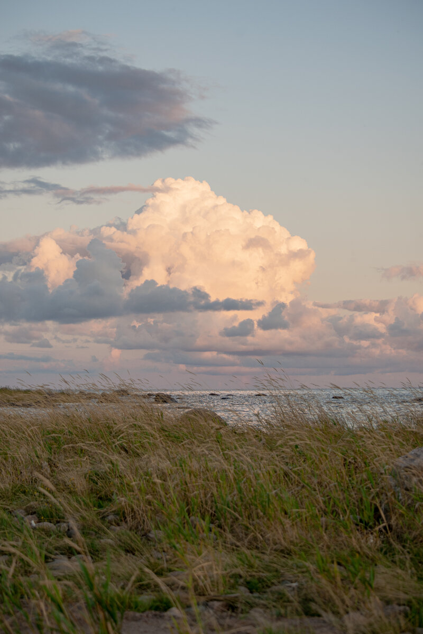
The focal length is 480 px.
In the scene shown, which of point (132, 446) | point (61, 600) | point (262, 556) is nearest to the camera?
point (61, 600)

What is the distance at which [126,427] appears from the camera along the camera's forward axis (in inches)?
330

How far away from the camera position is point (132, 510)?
5.28 m

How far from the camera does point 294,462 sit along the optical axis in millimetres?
6289

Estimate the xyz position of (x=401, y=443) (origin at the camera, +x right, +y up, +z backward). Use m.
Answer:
(2.79, -1.85, -7.12)

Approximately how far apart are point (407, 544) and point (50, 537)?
345 cm

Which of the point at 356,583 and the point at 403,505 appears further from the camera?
the point at 403,505

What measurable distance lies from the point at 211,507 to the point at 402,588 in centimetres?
223

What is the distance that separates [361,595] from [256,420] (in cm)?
938

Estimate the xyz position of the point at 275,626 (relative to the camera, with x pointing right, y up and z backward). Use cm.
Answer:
(38, -185, -289)

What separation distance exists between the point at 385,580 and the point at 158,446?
462cm

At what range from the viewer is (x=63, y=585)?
3494 mm

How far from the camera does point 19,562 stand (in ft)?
12.8

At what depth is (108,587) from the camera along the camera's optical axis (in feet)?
10.0

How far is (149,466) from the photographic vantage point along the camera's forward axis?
6.14m

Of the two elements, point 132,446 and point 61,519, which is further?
point 132,446

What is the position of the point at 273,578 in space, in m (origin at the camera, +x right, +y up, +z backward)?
(0.46, -1.95, -3.60)

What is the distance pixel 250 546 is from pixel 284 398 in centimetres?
575

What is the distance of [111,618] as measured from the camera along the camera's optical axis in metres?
3.00

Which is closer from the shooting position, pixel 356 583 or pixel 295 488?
pixel 356 583

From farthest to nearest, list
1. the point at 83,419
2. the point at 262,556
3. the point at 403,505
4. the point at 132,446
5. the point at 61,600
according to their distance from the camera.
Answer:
the point at 83,419 → the point at 132,446 → the point at 403,505 → the point at 262,556 → the point at 61,600

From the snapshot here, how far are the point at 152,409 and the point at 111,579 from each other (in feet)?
20.2

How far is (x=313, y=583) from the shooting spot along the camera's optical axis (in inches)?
130
